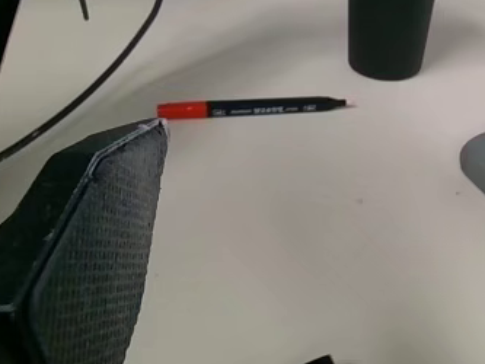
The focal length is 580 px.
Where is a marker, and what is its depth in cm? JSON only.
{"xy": [302, 105], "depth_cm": 39.6}
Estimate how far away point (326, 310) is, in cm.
24.8
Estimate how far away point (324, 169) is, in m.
0.34
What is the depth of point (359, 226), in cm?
29.7
